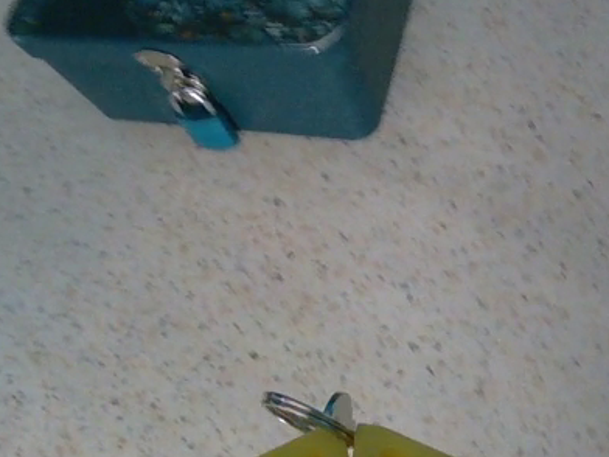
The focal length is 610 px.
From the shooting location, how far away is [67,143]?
1.183ft

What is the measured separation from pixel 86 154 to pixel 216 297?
128 millimetres

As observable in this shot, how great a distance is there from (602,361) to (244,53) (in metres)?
0.185

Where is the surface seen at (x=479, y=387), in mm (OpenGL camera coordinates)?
(69, -63, -235)

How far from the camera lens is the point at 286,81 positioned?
25.9cm

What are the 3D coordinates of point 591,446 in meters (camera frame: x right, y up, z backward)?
(0.105, -0.080, -0.214)

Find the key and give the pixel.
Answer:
[339,408]

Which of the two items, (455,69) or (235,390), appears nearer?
(235,390)

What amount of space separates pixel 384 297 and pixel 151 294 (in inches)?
4.57

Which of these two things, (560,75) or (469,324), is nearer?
(469,324)

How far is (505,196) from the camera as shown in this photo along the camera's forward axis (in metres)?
0.262

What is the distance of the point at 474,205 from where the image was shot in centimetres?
26.5

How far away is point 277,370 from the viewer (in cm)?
26.5

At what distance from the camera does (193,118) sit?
11.87 inches

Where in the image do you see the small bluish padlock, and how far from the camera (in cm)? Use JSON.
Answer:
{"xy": [204, 114], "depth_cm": 29.9}

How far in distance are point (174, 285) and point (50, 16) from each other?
0.138 m

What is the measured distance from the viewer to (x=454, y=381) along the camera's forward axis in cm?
23.9

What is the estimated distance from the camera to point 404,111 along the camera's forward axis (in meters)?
0.295
